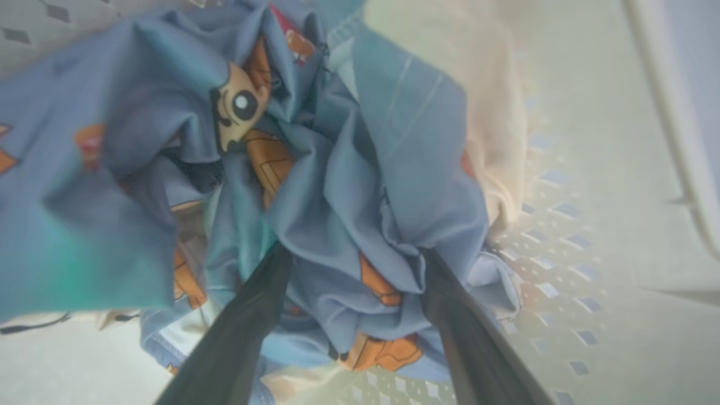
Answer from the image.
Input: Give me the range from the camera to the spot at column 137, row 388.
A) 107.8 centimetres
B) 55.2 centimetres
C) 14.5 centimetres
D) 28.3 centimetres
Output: C
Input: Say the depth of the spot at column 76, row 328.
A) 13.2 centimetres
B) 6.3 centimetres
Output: A
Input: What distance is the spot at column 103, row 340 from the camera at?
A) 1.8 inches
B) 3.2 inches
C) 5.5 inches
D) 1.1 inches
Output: C
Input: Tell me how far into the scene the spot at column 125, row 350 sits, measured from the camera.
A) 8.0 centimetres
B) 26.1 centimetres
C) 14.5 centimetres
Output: C
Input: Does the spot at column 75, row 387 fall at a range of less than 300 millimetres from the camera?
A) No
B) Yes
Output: B
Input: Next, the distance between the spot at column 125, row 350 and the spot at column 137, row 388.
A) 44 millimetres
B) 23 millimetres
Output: B
